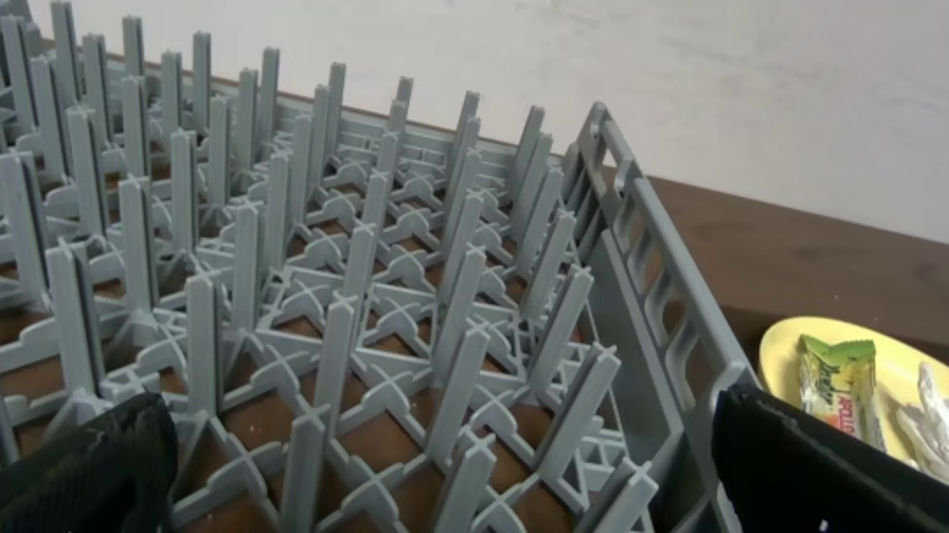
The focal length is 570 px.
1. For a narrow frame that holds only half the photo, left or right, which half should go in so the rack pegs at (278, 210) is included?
left
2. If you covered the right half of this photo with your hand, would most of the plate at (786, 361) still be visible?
no
